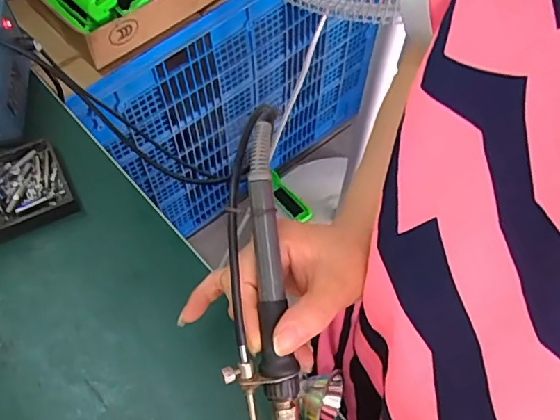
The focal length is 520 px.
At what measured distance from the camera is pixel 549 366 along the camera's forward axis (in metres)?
0.199

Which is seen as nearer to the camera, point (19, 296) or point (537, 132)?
point (537, 132)

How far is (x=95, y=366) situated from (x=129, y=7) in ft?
1.794

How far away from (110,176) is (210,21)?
1.559 ft

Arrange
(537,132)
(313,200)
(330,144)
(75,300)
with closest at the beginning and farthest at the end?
(537,132)
(75,300)
(313,200)
(330,144)

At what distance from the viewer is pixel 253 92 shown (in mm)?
1029

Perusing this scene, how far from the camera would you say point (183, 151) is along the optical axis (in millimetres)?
977

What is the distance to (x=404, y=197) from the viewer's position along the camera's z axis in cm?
26.9

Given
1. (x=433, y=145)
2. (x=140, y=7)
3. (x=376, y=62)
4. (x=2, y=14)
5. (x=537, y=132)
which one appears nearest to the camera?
(x=537, y=132)

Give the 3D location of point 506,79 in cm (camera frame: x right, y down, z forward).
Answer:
(9.6, -5.5, 23.4)

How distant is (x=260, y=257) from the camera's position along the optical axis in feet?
0.895

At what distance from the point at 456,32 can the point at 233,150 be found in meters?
0.888

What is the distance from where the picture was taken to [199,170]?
1062 mm

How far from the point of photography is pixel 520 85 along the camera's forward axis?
0.231m

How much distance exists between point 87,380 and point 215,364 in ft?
0.292

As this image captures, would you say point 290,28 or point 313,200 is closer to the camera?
point 290,28

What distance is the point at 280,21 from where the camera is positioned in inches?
37.32

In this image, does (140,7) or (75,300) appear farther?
(140,7)

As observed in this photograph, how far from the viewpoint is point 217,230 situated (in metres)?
1.266

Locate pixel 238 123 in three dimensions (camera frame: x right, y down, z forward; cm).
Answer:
(-8.6, -17.2, 105.0)

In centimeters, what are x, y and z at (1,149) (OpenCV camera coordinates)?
(-24.7, -5.3, 44.4)

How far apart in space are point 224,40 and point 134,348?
0.641m

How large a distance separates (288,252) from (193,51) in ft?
2.057
